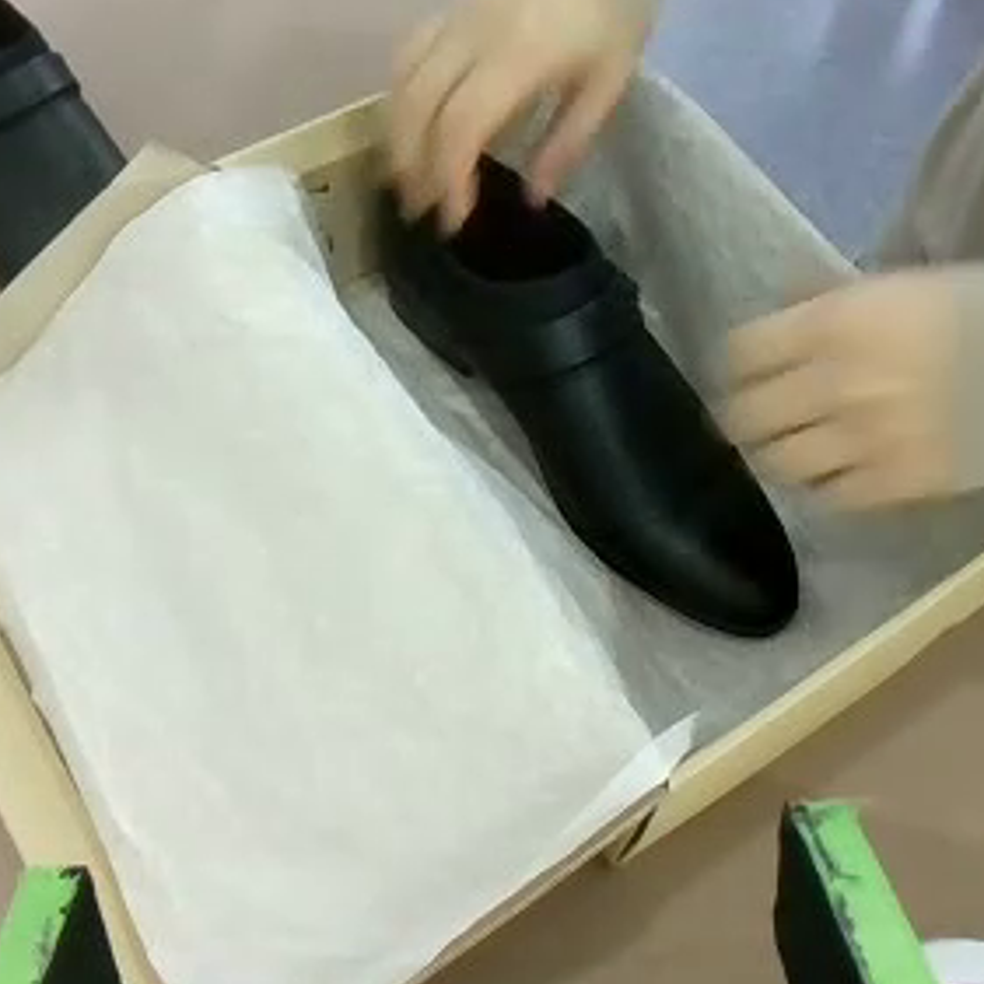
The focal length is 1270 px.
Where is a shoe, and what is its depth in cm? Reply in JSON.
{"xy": [513, 299], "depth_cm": 54.9}
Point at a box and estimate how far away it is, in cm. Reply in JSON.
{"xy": [334, 152], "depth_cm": 57.8}
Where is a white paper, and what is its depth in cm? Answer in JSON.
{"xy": [334, 712], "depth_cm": 46.5}
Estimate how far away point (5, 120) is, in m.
0.63
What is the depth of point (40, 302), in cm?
55.8
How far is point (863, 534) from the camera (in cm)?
59.1
